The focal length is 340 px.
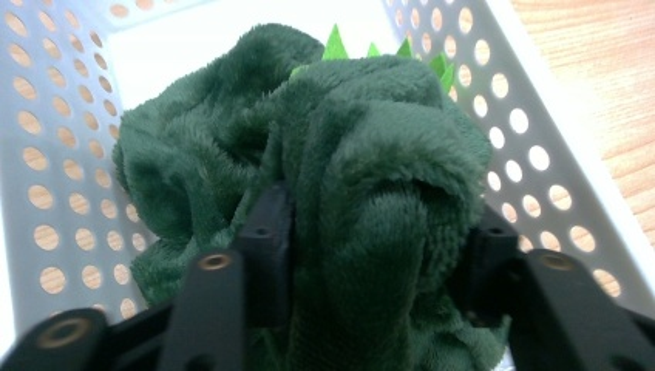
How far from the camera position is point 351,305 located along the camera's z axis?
0.224ft

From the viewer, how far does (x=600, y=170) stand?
95mm

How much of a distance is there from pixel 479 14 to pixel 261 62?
7.8 centimetres

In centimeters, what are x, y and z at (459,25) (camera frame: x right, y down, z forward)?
(5.0, -6.1, 12.8)

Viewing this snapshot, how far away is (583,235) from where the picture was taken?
103 millimetres

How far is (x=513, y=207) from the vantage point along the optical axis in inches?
5.19

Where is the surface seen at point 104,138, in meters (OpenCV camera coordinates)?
(-0.103, -0.022, 0.154)

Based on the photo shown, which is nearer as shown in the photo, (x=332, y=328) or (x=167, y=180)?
(x=332, y=328)

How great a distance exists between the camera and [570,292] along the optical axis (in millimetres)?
59

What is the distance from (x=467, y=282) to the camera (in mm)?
75

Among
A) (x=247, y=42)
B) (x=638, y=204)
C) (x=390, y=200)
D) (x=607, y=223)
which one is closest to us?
(x=390, y=200)

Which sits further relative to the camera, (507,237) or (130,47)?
(130,47)

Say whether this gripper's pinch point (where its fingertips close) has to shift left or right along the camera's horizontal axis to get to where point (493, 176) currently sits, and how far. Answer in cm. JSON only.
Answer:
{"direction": "right", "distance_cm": 5.9}

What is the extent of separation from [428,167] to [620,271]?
0.08 m

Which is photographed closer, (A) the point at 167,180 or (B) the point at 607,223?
(B) the point at 607,223

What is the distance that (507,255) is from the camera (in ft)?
0.24

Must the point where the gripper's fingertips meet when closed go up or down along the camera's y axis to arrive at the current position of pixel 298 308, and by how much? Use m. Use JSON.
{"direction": "down", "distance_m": 0.021}

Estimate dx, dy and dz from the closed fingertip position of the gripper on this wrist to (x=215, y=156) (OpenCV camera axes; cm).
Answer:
(-5.0, -1.8, 0.7)

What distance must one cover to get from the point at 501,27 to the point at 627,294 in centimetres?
8.8

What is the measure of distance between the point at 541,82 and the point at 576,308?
0.241 feet

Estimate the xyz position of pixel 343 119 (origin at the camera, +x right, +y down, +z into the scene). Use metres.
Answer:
(0.003, -0.013, 0.068)

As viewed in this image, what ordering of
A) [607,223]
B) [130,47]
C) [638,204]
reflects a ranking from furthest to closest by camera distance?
[130,47] → [638,204] → [607,223]

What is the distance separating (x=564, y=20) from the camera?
0.19 meters

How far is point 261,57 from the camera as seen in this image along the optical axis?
12.1cm

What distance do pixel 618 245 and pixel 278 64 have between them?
119 millimetres

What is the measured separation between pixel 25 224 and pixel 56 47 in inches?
3.39

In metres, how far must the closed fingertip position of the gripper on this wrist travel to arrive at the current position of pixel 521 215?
0.07
